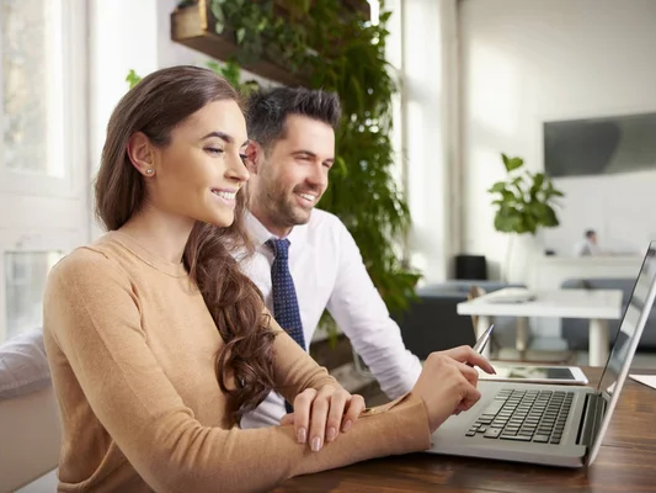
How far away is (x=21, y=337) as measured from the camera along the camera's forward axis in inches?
56.3

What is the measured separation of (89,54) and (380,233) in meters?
1.56

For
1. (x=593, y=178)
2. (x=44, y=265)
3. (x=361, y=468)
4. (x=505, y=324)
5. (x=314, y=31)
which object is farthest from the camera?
(x=593, y=178)

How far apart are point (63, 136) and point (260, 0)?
1.12 m

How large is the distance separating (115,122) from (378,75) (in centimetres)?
235

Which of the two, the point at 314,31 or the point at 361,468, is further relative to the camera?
the point at 314,31

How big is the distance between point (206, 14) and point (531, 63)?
5254 mm

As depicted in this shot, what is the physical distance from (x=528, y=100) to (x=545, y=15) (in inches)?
35.1

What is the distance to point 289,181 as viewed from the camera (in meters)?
1.76

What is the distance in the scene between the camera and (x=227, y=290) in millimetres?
1182

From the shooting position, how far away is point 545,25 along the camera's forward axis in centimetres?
695

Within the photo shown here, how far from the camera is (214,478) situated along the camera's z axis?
0.80 metres

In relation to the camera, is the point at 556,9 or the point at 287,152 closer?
the point at 287,152

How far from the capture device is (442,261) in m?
6.93

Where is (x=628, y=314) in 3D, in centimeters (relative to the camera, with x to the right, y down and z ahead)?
(44, 10, 96)

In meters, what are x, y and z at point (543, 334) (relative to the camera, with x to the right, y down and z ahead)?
(1.77, 0.72, 5.37)

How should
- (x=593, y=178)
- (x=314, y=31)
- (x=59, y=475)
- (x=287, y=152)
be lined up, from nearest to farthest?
(x=59, y=475) → (x=287, y=152) → (x=314, y=31) → (x=593, y=178)

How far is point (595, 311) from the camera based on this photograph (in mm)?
2983

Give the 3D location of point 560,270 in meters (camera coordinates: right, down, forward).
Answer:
(2.37, 0.24, 6.67)

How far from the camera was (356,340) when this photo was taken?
5.92 ft

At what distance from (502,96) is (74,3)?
18.4 ft

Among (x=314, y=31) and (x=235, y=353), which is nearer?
(x=235, y=353)

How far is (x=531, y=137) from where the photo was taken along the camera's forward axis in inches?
278
